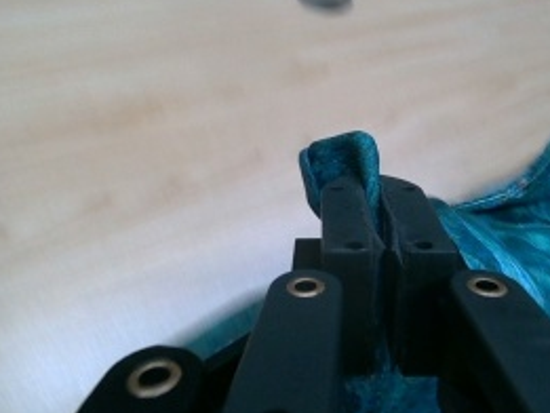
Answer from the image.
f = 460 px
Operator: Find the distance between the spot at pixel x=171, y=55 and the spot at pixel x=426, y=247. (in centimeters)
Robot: about 28.5 cm
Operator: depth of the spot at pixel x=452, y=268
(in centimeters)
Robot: about 7.5 cm
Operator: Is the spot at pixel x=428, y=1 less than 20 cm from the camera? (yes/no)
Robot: no
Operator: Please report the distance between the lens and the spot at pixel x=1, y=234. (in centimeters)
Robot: about 23.3 cm
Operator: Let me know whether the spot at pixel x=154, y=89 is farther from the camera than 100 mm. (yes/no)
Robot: yes
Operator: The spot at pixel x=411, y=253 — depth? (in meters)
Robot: about 0.075 m
